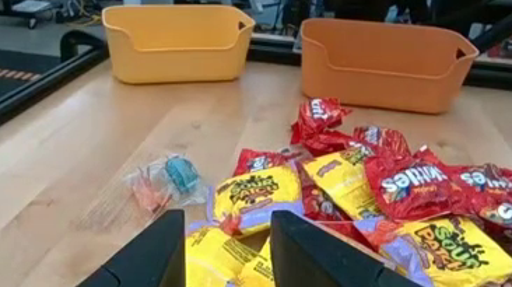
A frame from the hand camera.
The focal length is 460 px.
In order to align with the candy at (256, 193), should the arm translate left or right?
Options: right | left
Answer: right
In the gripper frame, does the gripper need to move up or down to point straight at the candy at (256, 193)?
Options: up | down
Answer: down
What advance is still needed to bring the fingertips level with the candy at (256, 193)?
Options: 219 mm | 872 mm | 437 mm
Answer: 219 mm
